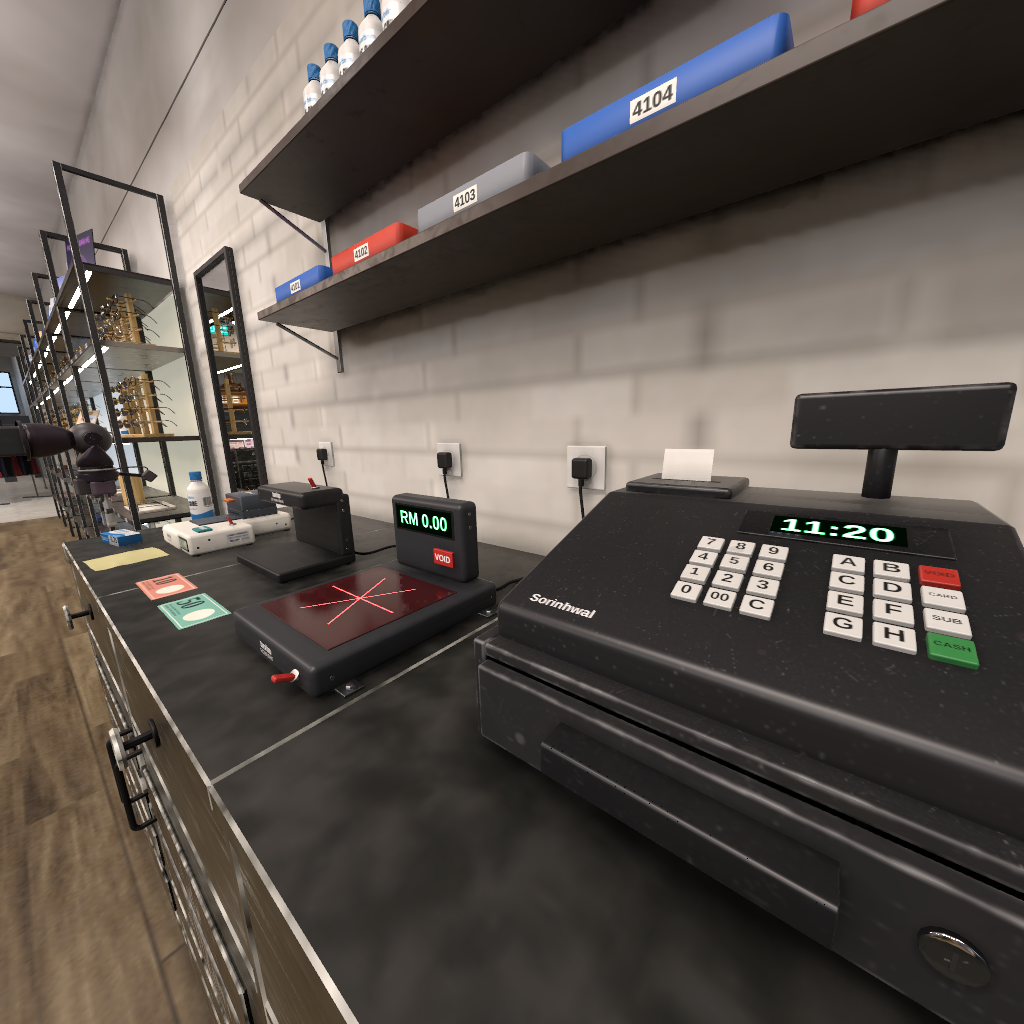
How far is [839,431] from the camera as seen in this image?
1.406 feet

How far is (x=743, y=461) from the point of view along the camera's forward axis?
0.627 metres

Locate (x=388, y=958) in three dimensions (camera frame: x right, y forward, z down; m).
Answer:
(-0.068, 0.224, 0.245)

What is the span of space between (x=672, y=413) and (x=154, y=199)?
9.535 ft

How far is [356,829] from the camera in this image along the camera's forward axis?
29.6 cm

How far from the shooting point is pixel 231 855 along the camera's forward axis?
0.346 metres

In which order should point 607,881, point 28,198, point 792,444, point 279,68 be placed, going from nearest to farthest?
point 607,881, point 792,444, point 279,68, point 28,198

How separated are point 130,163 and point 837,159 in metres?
3.368

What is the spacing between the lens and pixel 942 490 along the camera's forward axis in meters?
0.498

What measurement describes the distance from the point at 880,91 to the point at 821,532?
0.419 meters

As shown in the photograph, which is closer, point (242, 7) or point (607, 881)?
point (607, 881)

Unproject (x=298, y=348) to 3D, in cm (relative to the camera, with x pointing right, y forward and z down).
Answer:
(-74.8, 142.6, -57.3)

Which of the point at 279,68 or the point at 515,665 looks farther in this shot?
the point at 279,68

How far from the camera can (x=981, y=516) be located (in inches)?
13.33

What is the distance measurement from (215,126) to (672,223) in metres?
1.902

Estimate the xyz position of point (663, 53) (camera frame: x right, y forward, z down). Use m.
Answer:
(0.222, 0.598, -0.673)

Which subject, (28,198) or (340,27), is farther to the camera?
(28,198)

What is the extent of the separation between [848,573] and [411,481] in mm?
1017

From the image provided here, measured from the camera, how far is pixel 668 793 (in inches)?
9.35

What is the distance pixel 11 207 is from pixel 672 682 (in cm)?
620.5

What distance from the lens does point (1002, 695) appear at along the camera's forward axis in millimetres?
206

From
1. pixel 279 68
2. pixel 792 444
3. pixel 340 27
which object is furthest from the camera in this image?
pixel 279 68

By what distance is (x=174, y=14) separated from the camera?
1.573 m
